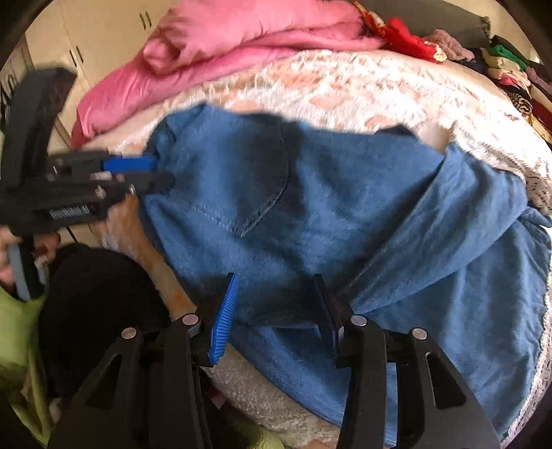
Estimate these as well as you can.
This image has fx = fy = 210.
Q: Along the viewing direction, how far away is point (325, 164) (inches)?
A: 5.0
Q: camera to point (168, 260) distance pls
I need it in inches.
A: 5.4
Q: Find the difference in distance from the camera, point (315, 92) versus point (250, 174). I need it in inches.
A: 4.6
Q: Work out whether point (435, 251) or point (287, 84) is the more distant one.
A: point (287, 84)
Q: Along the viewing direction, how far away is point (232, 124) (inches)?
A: 7.3
